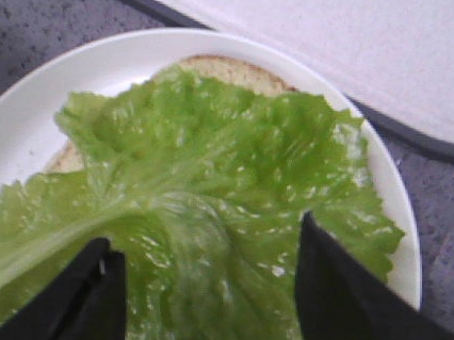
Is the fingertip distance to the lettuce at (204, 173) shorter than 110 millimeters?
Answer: Yes.
